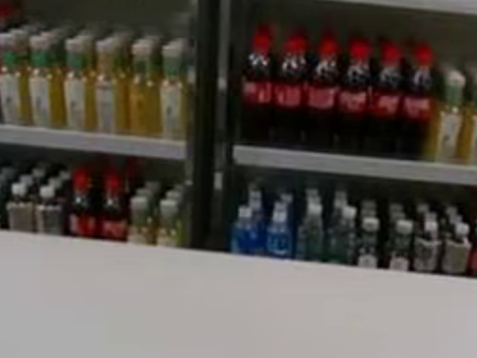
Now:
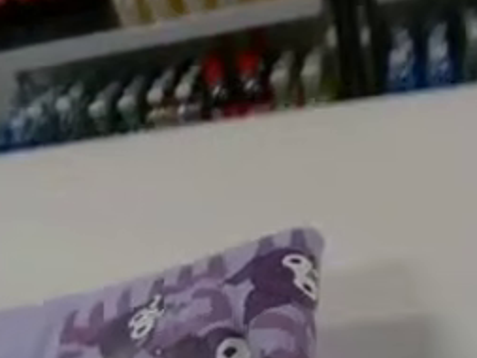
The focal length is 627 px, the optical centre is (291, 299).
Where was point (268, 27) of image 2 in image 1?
[136, 158]
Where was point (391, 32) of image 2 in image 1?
[245, 190]
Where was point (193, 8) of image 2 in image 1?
[73, 125]
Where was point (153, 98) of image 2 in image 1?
[17, 191]
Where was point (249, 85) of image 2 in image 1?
[110, 203]
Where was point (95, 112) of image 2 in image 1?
out of view
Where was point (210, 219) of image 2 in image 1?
out of view
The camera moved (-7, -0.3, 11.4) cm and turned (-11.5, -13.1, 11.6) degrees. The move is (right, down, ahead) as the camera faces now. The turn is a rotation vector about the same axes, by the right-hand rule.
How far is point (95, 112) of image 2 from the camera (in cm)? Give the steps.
Same point in image 1: out of view, so can't triangulate
Depth by eye: about 143.5 cm
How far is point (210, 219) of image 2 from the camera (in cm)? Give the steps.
Same point in image 1: out of view, so can't triangulate
Depth by eye: about 44.5 cm
